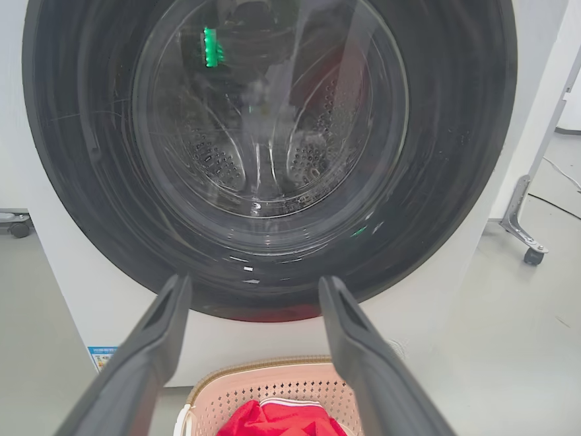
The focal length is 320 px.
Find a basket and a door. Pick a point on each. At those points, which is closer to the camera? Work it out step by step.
Basket: at (261, 366), depth: about 46.3 cm
Door: at (70, 166), depth: about 31.8 cm
Depths: 31.8 < 46.3
Closer: door
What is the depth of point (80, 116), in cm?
30.5
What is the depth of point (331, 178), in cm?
40.9
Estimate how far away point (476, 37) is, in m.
0.262
